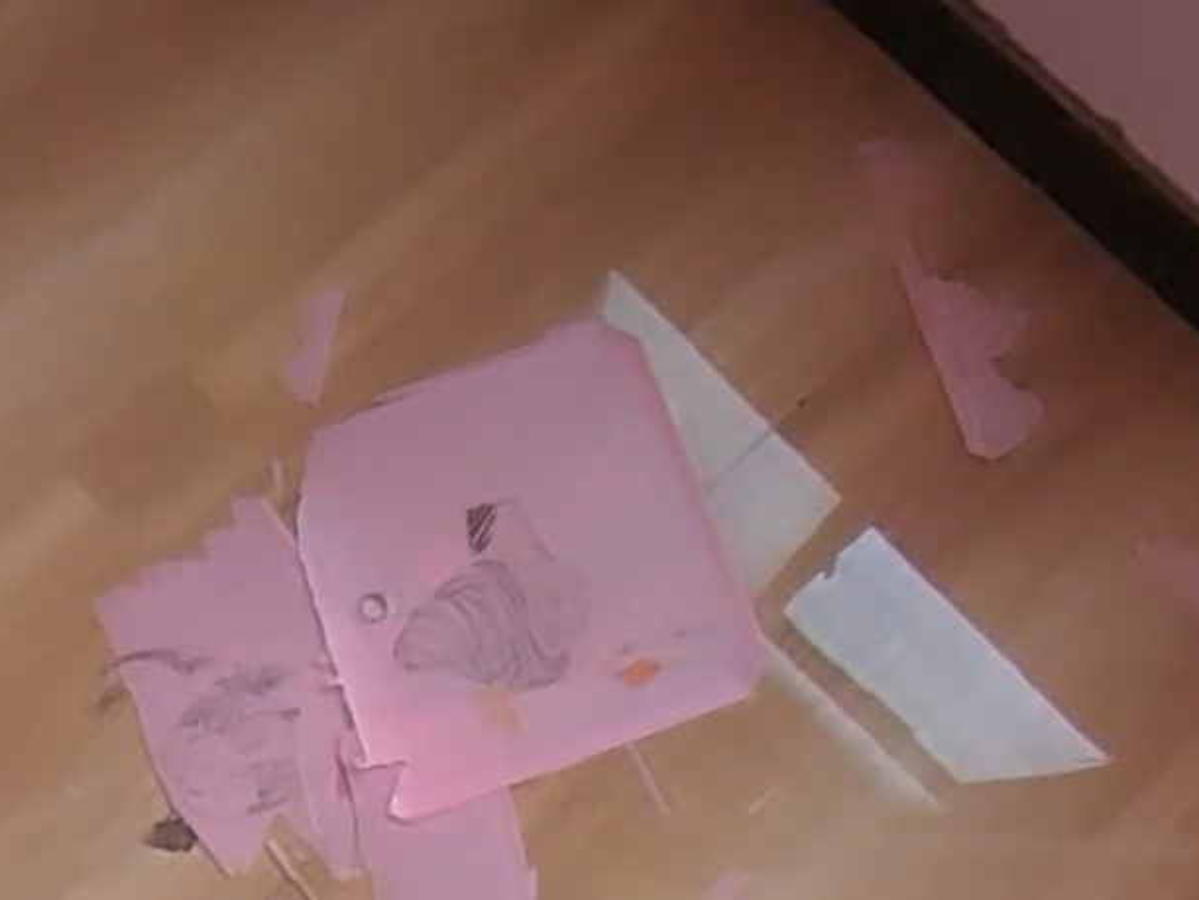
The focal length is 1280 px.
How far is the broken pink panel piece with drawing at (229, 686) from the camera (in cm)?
104.4
